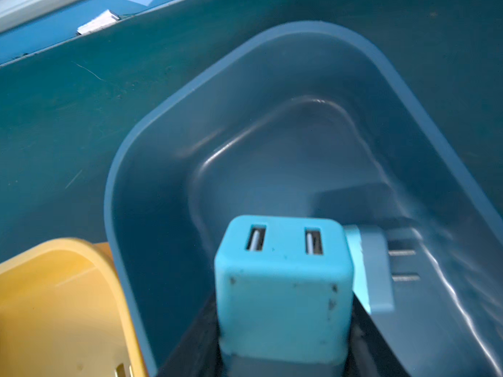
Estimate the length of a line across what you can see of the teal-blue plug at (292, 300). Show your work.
Actual span ≈ 3.8 cm
Edge pixels: (216, 298), (352, 303)
Span in the image = √((352 - 216)² + (303 - 298)²) = 136 px
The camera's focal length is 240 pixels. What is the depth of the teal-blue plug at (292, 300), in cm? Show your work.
Depth = focal length × actual span / span in the image = 240 × 3.8 / 136 = 6.7 cm
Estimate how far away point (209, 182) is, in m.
0.187
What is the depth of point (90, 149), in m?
0.224
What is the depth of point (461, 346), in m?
0.138
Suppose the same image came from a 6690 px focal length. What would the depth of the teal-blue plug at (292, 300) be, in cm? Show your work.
Depth = focal length × actual span / span in the image = 6690 × 3.8 / 136 = 186.9 cm
